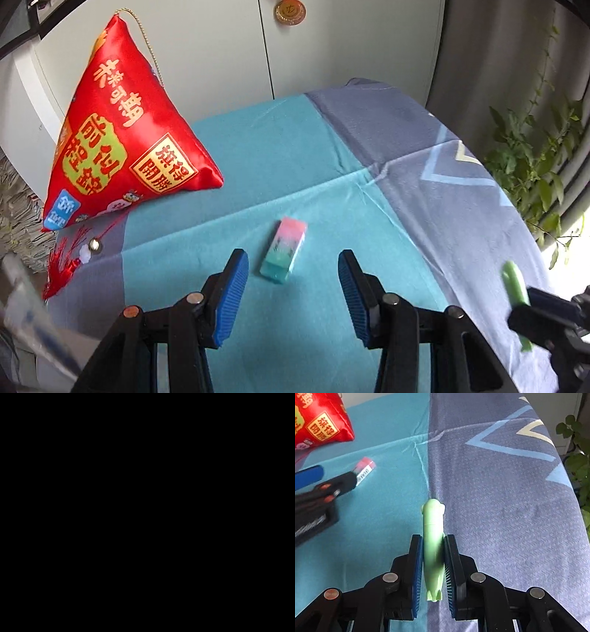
Question: From this vantage point, how far off is the eraser at column 366, row 466? I need it in meters.
Answer: about 0.231 m

Question: Please report the distance between the lens and point column 482, row 478. I need it in meters.
Answer: about 0.196 m

Question: which one is more distant point column 325, row 491 or point column 494, row 435
Answer: point column 494, row 435

Question: Determine the additional camera distance of point column 386, row 471 over point column 477, row 605. I need it in meters.
Answer: about 0.157 m

Question: i need the depth for point column 552, row 584
I need it in meters.
Answer: about 0.134 m

